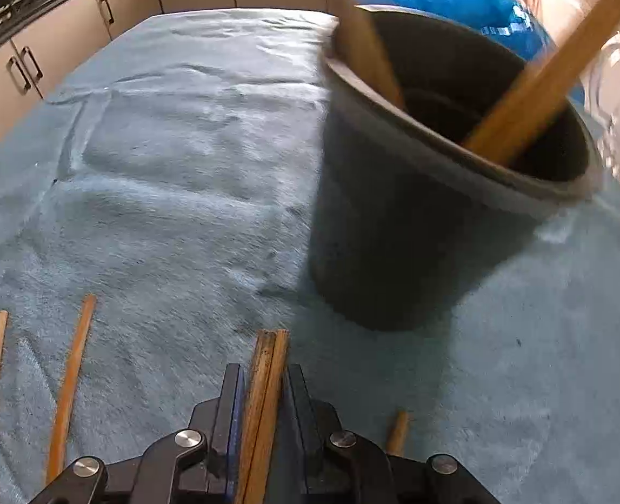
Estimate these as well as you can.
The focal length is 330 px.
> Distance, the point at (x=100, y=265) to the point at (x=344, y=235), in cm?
12.4 centimetres
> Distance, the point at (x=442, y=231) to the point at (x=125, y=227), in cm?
15.4 centimetres
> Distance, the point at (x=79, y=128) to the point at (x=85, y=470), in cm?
25.7 centimetres
